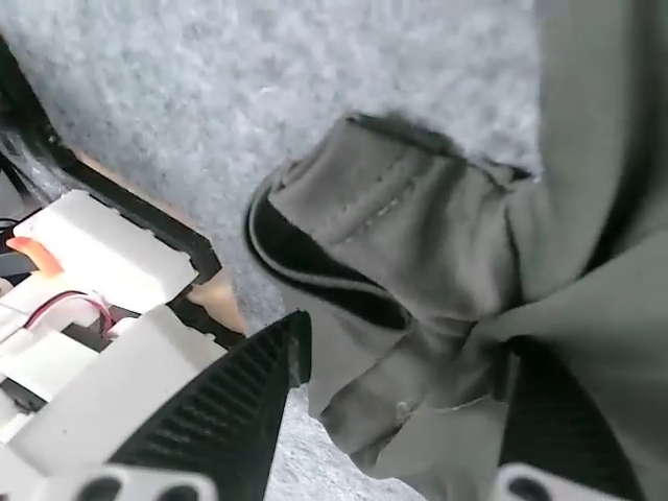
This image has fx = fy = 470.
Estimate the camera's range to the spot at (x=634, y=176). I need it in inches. 3.2 in
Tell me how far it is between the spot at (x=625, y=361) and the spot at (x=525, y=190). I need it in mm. 45 mm
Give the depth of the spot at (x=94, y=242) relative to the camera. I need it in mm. 173 mm
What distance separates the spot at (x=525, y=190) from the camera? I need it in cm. 9.5 cm
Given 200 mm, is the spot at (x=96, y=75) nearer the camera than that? Yes
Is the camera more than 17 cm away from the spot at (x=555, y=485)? No
